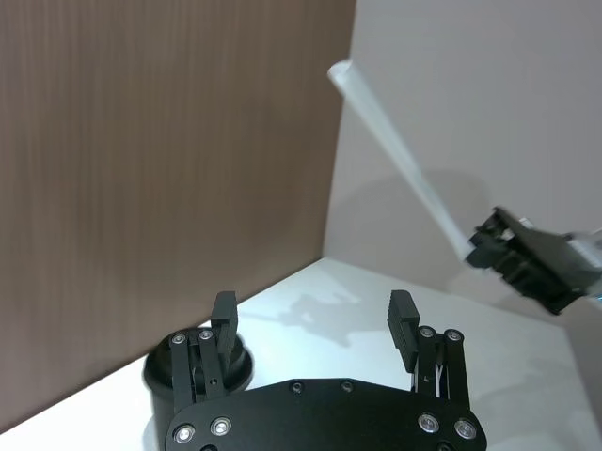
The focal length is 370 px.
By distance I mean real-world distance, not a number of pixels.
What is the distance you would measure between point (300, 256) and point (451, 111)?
41.3 centimetres

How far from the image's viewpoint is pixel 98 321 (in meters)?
0.396

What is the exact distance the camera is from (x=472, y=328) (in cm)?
65.3

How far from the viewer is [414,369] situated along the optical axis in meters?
0.153

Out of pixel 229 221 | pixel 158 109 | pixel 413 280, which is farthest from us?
pixel 413 280

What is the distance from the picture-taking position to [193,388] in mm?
145

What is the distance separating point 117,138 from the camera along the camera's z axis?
36.4 cm

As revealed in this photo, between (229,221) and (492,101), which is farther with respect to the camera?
(492,101)

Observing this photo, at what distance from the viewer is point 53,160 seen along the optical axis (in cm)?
31.7

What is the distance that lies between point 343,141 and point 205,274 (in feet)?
1.450

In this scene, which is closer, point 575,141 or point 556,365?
point 556,365

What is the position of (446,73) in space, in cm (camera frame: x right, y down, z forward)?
(27.2, -28.7, 68.4)

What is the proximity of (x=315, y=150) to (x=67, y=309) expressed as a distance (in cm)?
51.2

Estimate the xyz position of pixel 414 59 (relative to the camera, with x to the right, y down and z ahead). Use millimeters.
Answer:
(219, -321, 703)

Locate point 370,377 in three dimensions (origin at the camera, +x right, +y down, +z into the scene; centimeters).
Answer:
(9.0, 19.3, 47.5)

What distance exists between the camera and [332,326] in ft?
1.932

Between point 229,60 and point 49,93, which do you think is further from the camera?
point 229,60

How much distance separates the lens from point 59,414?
0.360 metres

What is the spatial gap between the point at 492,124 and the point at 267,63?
0.422 m

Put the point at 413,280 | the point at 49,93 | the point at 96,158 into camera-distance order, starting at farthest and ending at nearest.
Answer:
the point at 413,280, the point at 96,158, the point at 49,93

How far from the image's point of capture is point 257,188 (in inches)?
23.40

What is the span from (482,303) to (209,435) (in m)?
0.759

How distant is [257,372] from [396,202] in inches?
18.99
